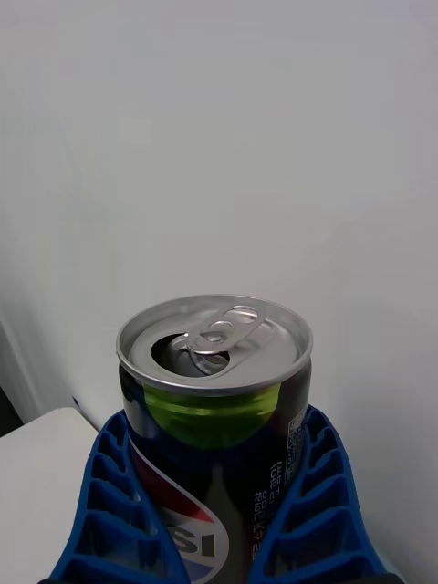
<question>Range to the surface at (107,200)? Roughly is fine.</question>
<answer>I'd say 0.35 m.</answer>
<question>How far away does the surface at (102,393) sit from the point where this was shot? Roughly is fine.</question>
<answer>Around 0.59 m.</answer>
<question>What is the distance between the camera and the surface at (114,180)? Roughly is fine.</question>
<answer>The depth is 0.33 m.</answer>
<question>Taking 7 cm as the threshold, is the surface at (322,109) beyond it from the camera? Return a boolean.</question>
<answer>True</answer>
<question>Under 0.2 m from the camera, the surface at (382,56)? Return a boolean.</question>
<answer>True</answer>
